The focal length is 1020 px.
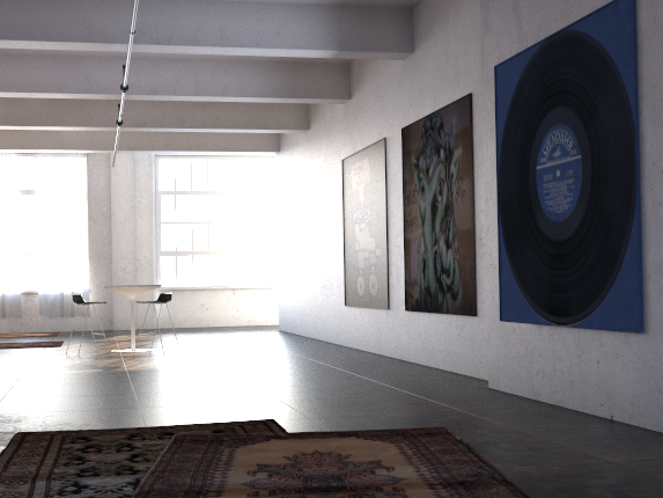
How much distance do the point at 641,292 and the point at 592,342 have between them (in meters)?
0.75

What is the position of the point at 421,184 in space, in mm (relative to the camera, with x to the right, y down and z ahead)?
(988, -702, 11224)

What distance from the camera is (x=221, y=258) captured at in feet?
74.3

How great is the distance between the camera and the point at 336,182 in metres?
15.3

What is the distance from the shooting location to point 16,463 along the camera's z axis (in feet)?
17.5

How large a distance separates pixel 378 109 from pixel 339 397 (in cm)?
555

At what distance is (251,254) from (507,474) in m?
18.1

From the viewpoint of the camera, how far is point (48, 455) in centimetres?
558

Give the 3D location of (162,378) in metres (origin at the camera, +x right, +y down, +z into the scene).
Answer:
(-1.70, 1.30, 10.32)

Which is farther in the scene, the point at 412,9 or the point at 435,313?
the point at 412,9

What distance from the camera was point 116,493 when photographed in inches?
177

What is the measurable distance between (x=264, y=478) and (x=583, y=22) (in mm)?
3984

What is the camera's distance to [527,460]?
206 inches

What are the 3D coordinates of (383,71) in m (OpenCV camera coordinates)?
(0.64, -2.19, 12.68)

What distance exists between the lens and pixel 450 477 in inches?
185

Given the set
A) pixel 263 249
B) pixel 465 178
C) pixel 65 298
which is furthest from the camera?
pixel 263 249

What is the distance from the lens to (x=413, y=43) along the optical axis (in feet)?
37.6

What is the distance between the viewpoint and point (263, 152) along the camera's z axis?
1990 centimetres

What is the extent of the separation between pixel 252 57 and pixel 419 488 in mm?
10157

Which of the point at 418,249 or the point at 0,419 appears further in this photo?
the point at 418,249

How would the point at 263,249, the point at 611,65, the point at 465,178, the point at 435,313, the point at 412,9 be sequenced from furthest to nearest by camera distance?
the point at 263,249 → the point at 412,9 → the point at 435,313 → the point at 465,178 → the point at 611,65

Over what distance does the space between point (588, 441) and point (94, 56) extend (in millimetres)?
9726

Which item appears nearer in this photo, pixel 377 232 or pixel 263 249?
pixel 377 232
